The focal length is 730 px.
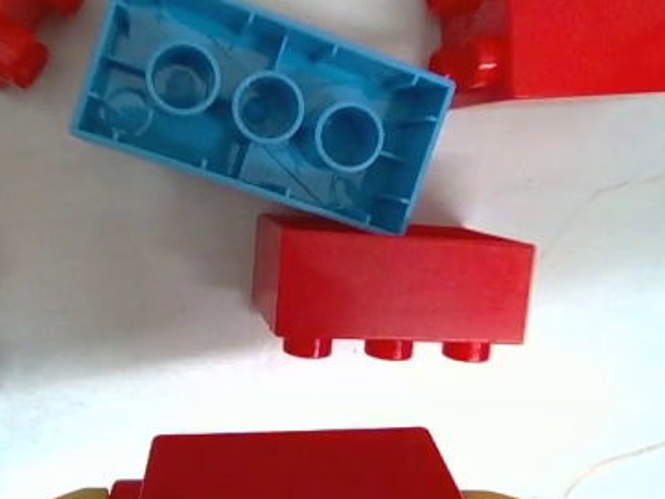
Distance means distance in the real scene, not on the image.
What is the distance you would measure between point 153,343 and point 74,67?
0.059m

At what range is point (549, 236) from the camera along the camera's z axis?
0.172 meters

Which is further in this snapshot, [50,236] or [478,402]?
[478,402]

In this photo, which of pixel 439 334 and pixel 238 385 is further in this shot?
pixel 238 385

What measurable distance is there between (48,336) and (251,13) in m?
0.077

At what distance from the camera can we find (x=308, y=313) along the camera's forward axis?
128mm

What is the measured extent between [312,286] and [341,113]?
0.113ft

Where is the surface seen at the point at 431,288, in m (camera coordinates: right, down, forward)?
(0.018, 0.007, 0.133)

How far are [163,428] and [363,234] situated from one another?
0.214 feet

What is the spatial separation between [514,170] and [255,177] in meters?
0.064

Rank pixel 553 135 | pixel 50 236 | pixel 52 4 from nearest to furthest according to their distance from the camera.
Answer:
1. pixel 52 4
2. pixel 50 236
3. pixel 553 135

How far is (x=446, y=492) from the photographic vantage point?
8.7 centimetres

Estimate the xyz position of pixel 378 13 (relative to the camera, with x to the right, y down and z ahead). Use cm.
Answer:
(1.0, -5.0, 15.6)

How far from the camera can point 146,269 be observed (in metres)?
0.151

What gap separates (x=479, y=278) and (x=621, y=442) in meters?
0.079

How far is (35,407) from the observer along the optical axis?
0.487 ft

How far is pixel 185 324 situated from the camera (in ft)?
0.505

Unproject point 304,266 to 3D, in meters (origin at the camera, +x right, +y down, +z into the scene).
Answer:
(-0.005, 0.003, 0.127)

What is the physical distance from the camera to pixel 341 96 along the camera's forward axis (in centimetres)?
14.4

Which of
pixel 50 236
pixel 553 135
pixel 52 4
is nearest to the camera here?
pixel 52 4

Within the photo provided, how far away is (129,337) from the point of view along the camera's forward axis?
15.1 centimetres

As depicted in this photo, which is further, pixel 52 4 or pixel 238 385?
pixel 238 385

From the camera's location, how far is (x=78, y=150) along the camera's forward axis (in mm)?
144
